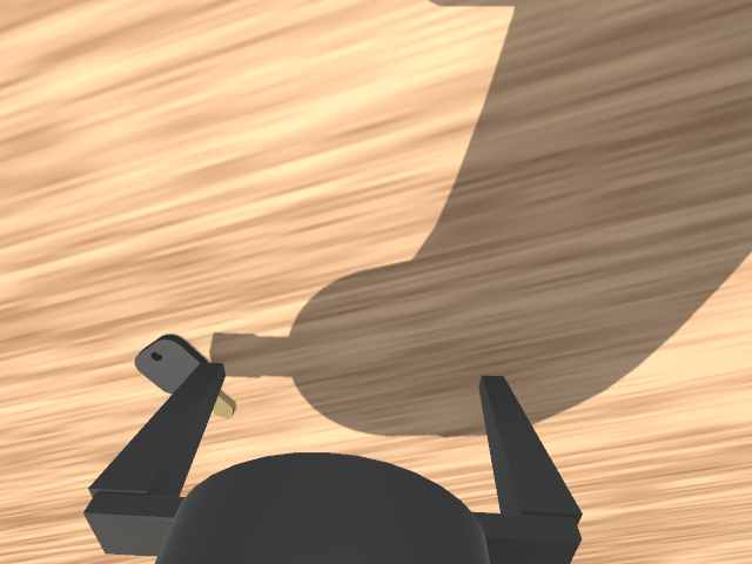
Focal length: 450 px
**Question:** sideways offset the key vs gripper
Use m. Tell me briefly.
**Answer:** It's 0.063m left.

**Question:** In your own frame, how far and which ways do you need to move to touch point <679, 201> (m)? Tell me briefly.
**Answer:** Go 0.096m right, 0.062m up and 0.009m forward.

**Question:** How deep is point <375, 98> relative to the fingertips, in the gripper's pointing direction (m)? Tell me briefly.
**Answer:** Estimated 0.009m.

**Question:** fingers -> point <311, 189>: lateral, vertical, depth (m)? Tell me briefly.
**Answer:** Estimate: 0.010m left, 0.065m up and 0.008m forward.

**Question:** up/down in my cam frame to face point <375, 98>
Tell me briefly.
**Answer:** Looks like up.

